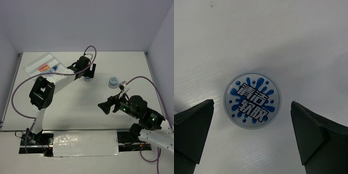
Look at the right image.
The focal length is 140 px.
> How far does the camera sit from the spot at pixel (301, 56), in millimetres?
Around 230 millimetres.
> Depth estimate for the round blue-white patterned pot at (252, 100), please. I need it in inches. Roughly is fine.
Around 6 inches.
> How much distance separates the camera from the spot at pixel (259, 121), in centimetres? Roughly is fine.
Around 16 centimetres.
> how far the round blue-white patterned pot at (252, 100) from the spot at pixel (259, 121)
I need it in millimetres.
Around 25 millimetres.
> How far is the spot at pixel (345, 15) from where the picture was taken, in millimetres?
Around 237 millimetres.
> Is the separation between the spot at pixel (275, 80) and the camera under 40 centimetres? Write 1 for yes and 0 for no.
1
